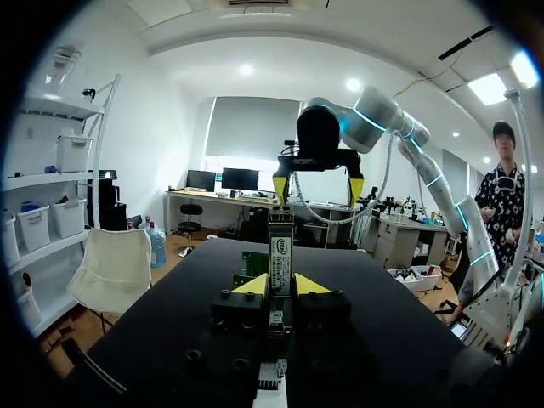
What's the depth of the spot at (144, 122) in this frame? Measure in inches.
63.2 in.

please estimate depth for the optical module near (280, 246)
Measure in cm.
11.2 cm.

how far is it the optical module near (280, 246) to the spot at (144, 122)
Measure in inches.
100.8 in.

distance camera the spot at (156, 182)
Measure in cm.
215.4 cm.

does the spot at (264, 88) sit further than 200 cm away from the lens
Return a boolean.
True

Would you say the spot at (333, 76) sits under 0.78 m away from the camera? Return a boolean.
False

